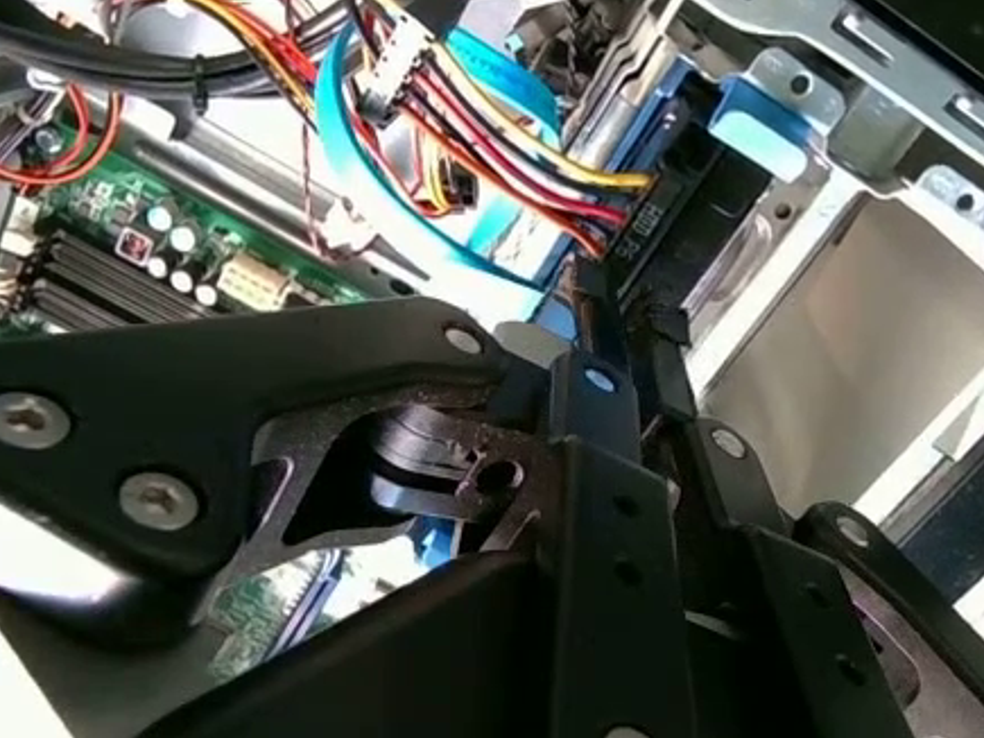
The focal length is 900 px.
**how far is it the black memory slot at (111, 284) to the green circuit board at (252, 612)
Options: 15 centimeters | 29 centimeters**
15 centimeters

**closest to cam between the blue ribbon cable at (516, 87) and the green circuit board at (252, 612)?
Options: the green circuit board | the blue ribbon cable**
the blue ribbon cable

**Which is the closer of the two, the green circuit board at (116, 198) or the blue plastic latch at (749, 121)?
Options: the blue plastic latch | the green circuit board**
the blue plastic latch

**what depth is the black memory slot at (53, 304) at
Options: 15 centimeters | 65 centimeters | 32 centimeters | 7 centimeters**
32 centimeters

